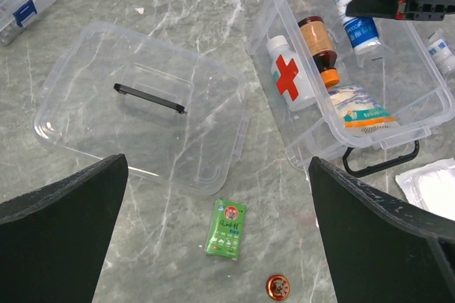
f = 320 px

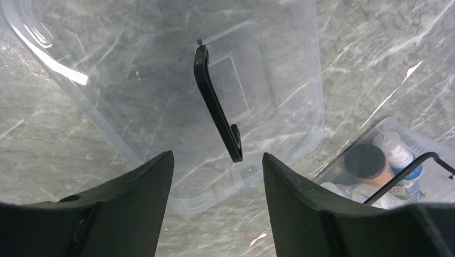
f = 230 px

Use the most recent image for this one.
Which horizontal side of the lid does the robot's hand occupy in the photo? left
